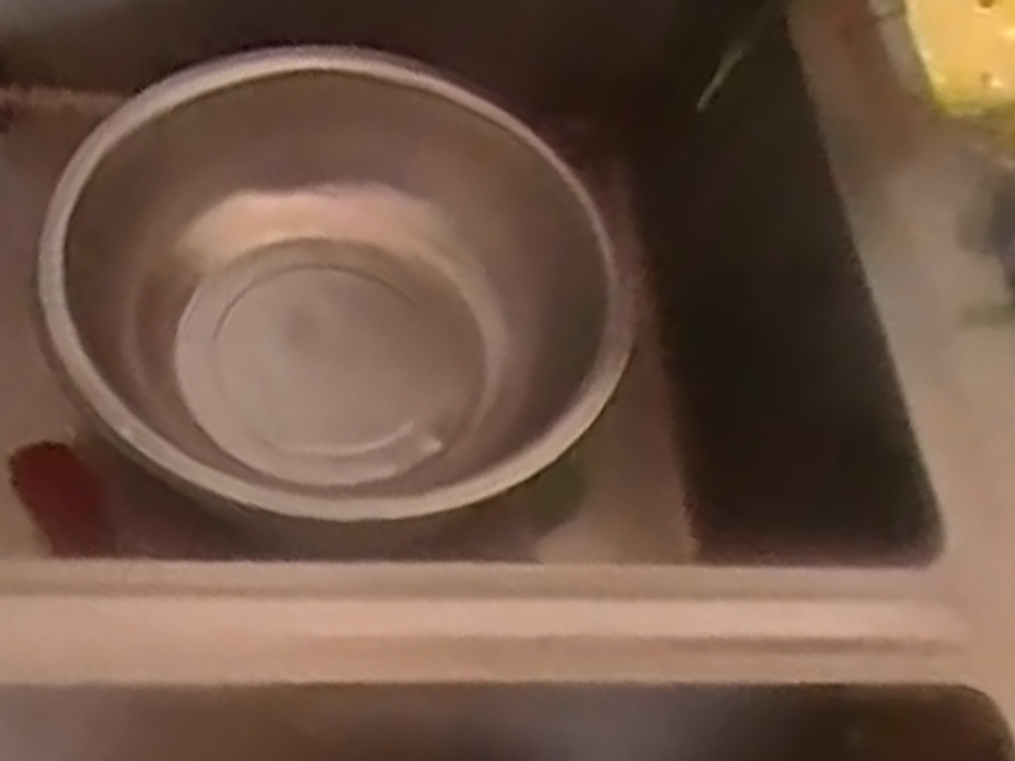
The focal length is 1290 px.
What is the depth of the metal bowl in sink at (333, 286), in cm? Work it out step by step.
Edges: (36, 290), (627, 290)
True size ≈ 36.4 cm
Size in pixels = 627 − 36 = 591 px
Depth = focal length × true size / size in pixels = 1290 × 36.4 / 591 = 79.5 cm
